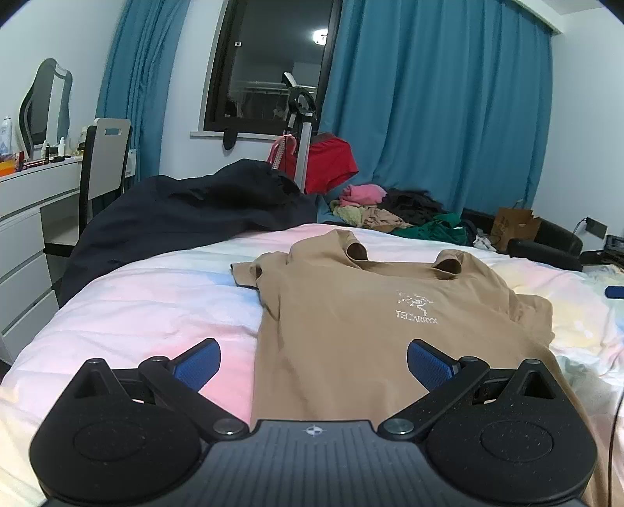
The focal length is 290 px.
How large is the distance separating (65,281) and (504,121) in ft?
7.396

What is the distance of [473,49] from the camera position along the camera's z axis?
1.247 metres

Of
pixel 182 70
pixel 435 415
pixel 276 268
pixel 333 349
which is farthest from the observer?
pixel 182 70

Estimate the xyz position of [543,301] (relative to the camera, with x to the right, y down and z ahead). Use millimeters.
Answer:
(487, 64, 479)

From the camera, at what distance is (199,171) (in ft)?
5.208

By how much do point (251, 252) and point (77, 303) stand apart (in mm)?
299

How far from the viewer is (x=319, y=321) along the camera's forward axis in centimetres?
33.1

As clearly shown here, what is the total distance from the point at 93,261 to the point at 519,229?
1911 millimetres

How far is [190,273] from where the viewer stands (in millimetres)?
389

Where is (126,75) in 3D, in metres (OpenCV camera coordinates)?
(-1.137, -1.188, 1.176)

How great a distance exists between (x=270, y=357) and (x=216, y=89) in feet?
5.925

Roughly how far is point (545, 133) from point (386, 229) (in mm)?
1586

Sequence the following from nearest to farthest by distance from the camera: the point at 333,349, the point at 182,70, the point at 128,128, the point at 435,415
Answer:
the point at 435,415
the point at 333,349
the point at 128,128
the point at 182,70

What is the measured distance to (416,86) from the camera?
1373mm

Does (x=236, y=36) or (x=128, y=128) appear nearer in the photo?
(x=128, y=128)

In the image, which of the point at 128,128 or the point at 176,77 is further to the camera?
the point at 176,77

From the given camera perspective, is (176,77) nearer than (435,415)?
No

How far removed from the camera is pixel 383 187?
159.0cm

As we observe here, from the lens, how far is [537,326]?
0.412 m

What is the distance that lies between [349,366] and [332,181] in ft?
3.751

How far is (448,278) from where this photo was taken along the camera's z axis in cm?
50.3

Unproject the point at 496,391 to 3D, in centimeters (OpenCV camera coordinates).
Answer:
(6.3, 4.2, 8.0)

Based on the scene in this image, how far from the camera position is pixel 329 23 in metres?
1.312
